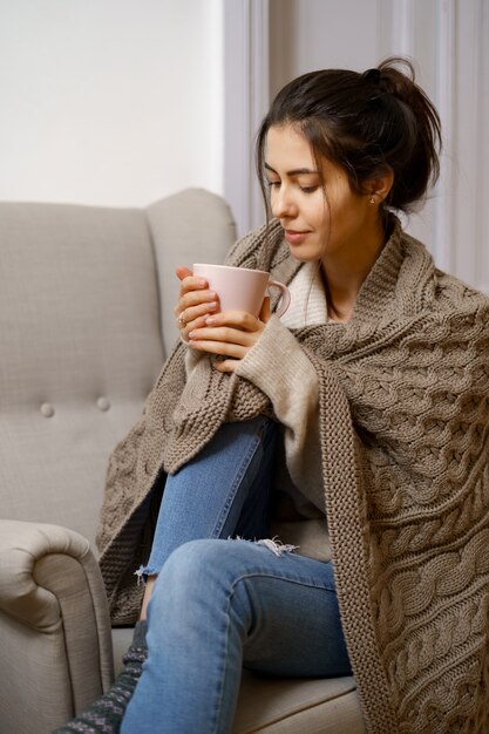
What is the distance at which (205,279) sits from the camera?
1172 millimetres

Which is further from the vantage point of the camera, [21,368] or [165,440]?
[21,368]

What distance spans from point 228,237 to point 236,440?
65 centimetres

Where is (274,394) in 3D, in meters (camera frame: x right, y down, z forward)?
(0.04, 0.03, 1.15)

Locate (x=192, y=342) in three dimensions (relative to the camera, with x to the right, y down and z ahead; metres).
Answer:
(-0.07, -0.03, 1.22)

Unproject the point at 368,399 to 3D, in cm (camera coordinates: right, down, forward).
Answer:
(16, 4, 123)

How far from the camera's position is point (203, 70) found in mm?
1992

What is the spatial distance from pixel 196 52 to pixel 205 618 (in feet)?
4.35

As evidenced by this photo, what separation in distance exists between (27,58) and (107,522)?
0.93 meters

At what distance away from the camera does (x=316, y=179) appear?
4.17 feet

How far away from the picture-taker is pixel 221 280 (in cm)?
116

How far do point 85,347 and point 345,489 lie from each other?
666 millimetres

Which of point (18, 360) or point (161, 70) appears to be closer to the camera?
point (18, 360)

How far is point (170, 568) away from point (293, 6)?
4.87ft

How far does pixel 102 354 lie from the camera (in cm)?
168

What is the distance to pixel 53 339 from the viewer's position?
5.37 feet

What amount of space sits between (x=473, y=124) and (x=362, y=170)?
125cm

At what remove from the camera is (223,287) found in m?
1.17

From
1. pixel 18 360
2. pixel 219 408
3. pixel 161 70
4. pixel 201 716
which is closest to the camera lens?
pixel 201 716

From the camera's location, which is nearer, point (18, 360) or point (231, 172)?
point (18, 360)

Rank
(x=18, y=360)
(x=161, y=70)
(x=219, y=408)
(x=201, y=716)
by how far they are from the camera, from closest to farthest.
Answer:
(x=201, y=716) → (x=219, y=408) → (x=18, y=360) → (x=161, y=70)

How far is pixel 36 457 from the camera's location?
5.16ft

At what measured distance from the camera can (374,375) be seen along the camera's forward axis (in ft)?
4.12
